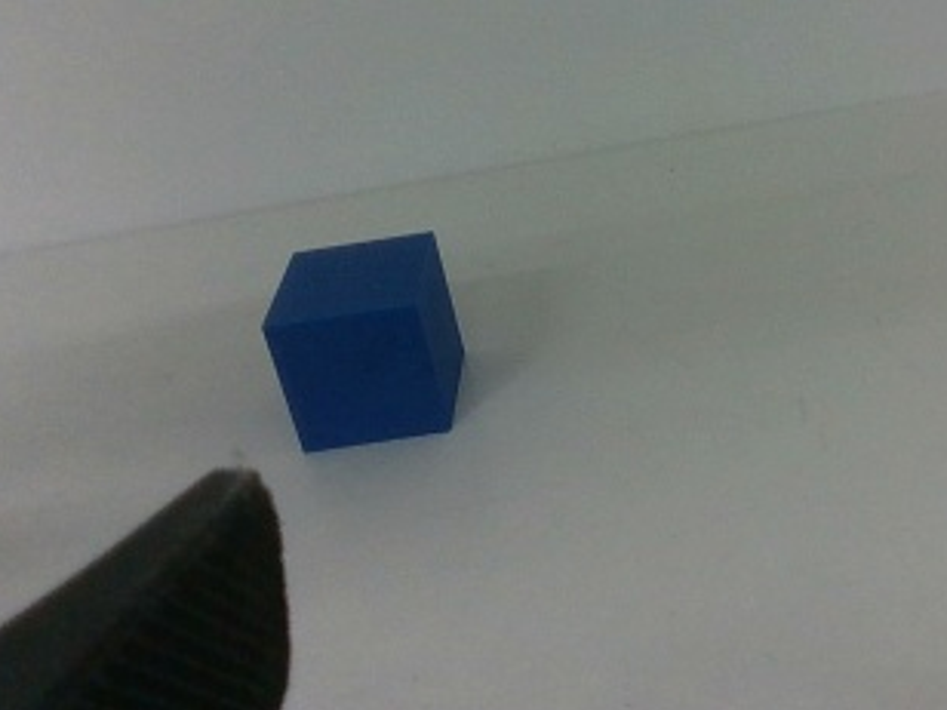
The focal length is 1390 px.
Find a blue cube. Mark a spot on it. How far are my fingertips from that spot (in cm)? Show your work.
Where the fingertips would meet: pixel (708, 573), depth ≈ 11.9 cm
Blue cube: pixel (364, 342), depth ≈ 44.6 cm
Forward = object depth - fingertip depth = 44.6 - 11.9 = 32.7 cm
Right of the fingertips ≈ -9.2 cm
Down from the fingertips ≈ 1.3 cm
Straight-line distance = √(forward² + right² + down²) = √(32.7² + (-9.2)² + 1.3²) = 34.0 cm
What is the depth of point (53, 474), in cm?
48.1
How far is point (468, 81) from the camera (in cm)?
65.3
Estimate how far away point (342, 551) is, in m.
0.418
